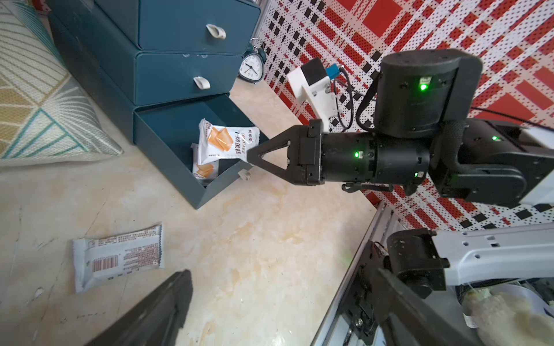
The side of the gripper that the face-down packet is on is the left.
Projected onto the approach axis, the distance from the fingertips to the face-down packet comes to 8.8 centimeters.
